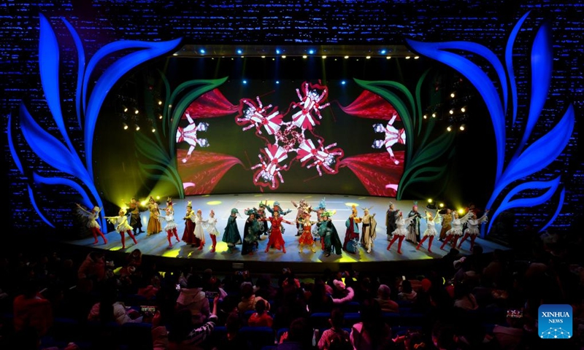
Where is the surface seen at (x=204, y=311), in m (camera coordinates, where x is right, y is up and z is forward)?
(-1.03, -1.60, 3.78)

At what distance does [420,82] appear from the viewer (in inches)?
486

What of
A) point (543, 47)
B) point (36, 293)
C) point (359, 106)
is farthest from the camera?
point (359, 106)

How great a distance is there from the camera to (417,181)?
13.5m

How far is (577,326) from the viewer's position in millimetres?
3404

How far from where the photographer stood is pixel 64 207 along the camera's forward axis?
8.34m

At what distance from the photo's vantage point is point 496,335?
10.4 ft

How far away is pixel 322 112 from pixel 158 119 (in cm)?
674

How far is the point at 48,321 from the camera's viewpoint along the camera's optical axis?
3.48 metres

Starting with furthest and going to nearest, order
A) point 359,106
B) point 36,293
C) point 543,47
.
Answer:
point 359,106
point 543,47
point 36,293

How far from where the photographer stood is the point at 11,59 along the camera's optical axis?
7586 millimetres

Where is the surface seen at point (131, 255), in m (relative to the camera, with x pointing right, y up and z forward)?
(-3.11, -1.56, 6.23)

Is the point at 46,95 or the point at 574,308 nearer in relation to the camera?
the point at 574,308

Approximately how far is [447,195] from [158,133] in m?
11.6

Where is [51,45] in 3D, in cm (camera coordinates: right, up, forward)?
(-561, 302, 751)

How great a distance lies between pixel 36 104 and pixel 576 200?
13.6 metres

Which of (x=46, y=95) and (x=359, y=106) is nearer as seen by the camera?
(x=46, y=95)

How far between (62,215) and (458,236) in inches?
394

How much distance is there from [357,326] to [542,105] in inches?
305

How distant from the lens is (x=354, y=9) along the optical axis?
270 inches

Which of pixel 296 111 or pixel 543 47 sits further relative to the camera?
pixel 296 111

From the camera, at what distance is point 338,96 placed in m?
13.6

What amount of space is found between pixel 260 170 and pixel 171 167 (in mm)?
3794
